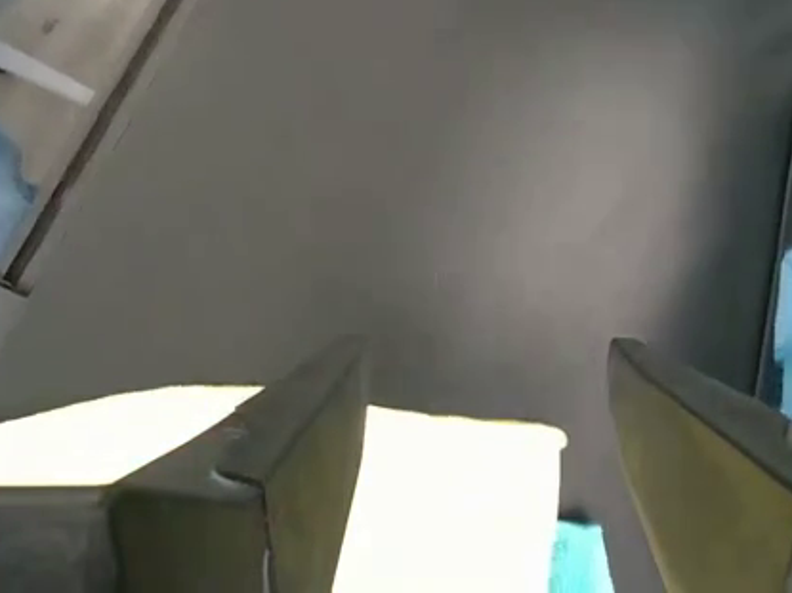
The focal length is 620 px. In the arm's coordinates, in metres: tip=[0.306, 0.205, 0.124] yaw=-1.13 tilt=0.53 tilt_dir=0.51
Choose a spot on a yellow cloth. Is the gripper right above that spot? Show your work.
Yellow cloth: pixel (453, 519)
Spot straight below the gripper: (476, 359)
Error right in the picture ~ -0.009 m
Error up in the picture ~ -0.058 m
Picture right, in the arm's axes = (cos(yaw), sin(yaw)) = (cos(-1.13), sin(-1.13)) = (0.427, -0.904)
Picture up, in the arm's axes = (-sin(yaw), cos(yaw)) = (0.904, 0.427)
Move = error right * picture right + error up * picture up = -0.009 * (0.427, -0.904) + (-0.058) * (0.904, 0.427) = (-0.056, -0.017) m
Target = tip + move = (0.306, 0.205) + (-0.056, -0.017) = (0.250, 0.188) m
Length of the move = sqrt((-0.056)**2 + (-0.017)**2) = 0.059 m
Lined up (within 0.02 m)? 0.059 >= 0.02, so no
